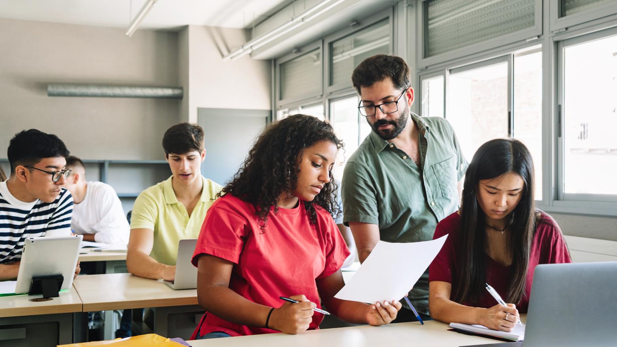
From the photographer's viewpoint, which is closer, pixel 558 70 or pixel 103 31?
pixel 558 70

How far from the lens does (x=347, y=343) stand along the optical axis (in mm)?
1630

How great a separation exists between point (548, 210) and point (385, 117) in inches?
84.8

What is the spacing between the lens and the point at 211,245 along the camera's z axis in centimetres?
177

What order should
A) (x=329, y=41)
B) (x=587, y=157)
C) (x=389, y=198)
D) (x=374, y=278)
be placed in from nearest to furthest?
(x=374, y=278)
(x=389, y=198)
(x=587, y=157)
(x=329, y=41)

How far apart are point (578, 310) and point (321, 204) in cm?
91

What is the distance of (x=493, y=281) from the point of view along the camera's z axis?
6.50 ft

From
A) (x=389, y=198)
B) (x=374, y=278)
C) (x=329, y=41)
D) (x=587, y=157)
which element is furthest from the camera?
(x=329, y=41)

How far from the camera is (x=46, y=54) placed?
801 centimetres

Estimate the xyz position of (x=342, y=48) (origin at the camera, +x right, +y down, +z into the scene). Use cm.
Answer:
(40, -146, 698)

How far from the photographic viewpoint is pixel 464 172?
2553 mm

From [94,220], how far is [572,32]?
352cm

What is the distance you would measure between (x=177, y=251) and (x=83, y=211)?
1.82 m

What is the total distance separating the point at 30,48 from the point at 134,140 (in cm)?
178

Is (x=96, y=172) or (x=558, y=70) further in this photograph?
(x=96, y=172)

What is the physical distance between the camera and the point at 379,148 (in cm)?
238

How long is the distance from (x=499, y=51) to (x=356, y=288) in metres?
3.24

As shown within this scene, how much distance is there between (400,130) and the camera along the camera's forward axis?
2362 millimetres

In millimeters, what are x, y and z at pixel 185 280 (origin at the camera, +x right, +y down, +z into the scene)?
(-522, 452, 2560)

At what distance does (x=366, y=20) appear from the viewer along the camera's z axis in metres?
6.32

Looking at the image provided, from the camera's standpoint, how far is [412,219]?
2.31 meters

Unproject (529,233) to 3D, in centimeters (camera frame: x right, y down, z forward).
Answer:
(72, 19, 193)

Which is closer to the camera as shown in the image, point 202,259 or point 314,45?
point 202,259
